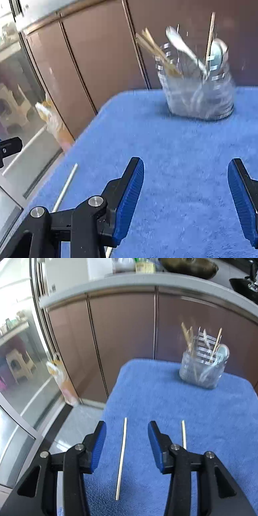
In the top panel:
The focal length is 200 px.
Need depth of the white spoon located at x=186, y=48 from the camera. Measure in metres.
The white spoon located at x=186, y=48 has a depth from the camera of 0.327 metres.
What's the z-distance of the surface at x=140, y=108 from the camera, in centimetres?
The camera is separated from the surface at x=140, y=108 by 48.9 centimetres.
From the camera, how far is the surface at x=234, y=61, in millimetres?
The camera is separated from the surface at x=234, y=61 by 384 millimetres.
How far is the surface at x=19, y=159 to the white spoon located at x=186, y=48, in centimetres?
From the surface at x=19, y=159 to the white spoon located at x=186, y=48 it is 101.5 centimetres.
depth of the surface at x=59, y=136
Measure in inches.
In camera coordinates, the surface at x=59, y=136 has a depth of 40.1 inches.
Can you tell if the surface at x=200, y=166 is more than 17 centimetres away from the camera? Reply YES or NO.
YES.
